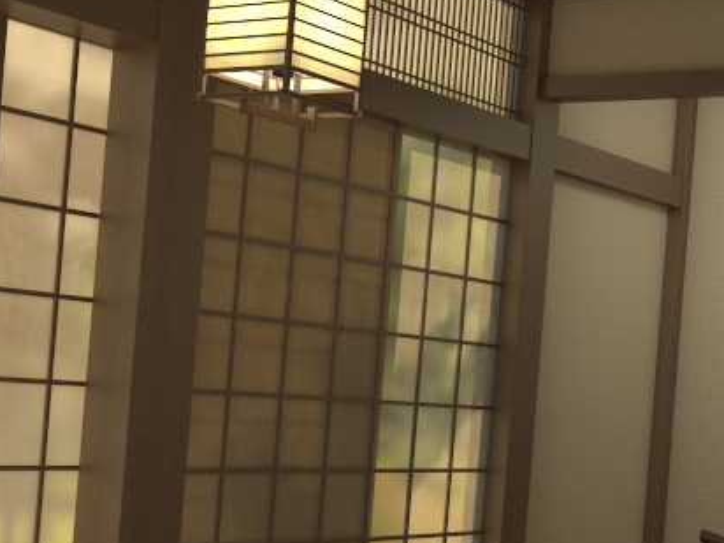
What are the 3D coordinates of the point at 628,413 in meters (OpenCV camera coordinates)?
(1.23, 0.65, 7.09)

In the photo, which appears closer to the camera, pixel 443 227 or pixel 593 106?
pixel 443 227

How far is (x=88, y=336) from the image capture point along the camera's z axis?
472cm

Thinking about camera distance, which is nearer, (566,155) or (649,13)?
(649,13)

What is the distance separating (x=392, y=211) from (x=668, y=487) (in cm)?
241

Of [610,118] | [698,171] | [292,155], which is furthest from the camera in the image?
[698,171]

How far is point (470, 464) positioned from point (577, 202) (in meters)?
1.30

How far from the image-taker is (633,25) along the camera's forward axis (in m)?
6.10

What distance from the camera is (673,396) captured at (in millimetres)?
7285

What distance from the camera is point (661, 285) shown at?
7312mm

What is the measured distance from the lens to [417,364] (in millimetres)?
5826

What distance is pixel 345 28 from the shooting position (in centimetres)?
302

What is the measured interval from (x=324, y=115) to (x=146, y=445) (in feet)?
5.96

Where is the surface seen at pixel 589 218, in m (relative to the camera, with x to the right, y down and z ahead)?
(0.99, -0.23, 6.76)

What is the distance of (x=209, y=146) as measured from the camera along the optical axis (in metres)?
4.81

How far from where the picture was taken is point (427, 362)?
231 inches

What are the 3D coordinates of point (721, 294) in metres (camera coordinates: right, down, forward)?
(1.68, 0.10, 7.21)

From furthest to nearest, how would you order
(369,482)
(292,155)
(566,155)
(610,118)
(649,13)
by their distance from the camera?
(610,118), (566,155), (649,13), (369,482), (292,155)

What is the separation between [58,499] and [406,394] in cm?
157

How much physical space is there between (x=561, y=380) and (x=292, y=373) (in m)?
1.73

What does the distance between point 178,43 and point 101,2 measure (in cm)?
30

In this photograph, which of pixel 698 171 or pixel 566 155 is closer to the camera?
pixel 566 155

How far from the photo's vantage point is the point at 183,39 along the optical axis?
472cm
